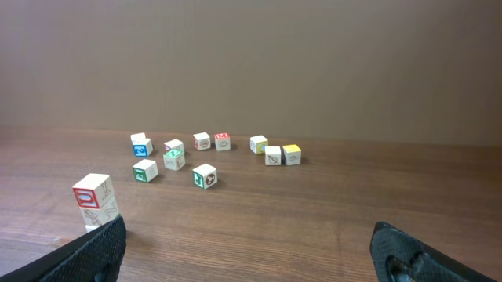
The approach-axis offset between the TCP and the red-faced cube at x=92, y=189 is 17.1 centimeters.
Looking through the camera, the pale wooden cube at x=205, y=171 is about 44.3 centimeters away.
In camera coordinates, the green-lettered cube at x=173, y=157 has a depth of 49.4 centimeters.
To grasp the pale wooden cube at x=205, y=171, the jaws have to slide left.
